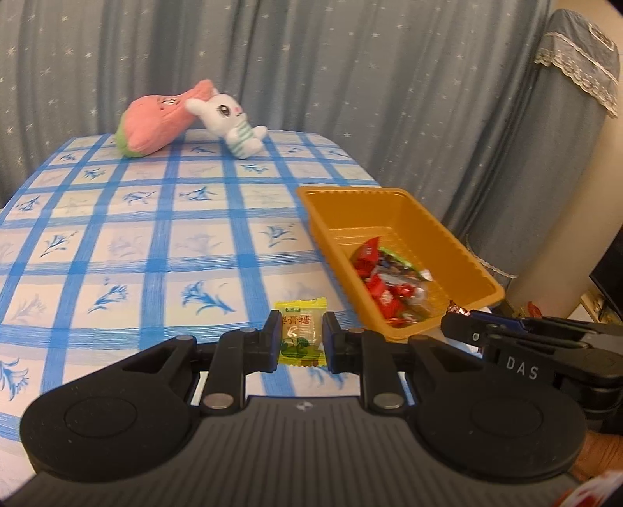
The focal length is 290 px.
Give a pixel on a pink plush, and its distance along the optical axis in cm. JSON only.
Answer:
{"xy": [155, 124], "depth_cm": 48.6}

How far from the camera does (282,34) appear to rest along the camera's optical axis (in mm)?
621

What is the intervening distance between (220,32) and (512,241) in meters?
1.349

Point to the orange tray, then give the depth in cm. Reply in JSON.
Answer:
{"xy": [460, 249], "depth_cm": 37.3}

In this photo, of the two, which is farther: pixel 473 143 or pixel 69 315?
pixel 473 143

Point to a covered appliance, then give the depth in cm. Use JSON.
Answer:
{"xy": [545, 155], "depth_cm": 81.7}

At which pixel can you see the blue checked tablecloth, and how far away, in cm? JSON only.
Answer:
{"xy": [155, 242], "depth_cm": 36.0}

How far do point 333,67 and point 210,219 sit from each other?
662 millimetres

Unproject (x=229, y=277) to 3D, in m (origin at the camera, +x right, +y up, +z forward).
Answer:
(-0.089, -0.036, 0.343)

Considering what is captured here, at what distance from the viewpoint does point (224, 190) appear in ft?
1.598

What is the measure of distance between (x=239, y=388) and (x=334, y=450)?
3.0cm

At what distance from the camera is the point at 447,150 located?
1051mm

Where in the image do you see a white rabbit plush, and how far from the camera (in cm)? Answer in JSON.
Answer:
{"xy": [230, 121], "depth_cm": 53.4}

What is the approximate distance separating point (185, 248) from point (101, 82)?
0.638 metres

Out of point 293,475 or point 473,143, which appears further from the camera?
point 473,143

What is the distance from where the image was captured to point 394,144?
1071mm

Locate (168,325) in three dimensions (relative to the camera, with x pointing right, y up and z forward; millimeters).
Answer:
(-140, -82, 271)

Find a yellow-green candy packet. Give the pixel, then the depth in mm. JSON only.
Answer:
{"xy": [300, 343], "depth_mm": 131}

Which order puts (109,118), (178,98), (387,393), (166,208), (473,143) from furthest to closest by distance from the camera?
(473,143)
(109,118)
(178,98)
(166,208)
(387,393)

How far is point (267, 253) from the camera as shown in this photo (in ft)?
1.275

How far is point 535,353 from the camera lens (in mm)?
92

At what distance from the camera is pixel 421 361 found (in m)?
0.078

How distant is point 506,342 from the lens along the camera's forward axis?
110 millimetres
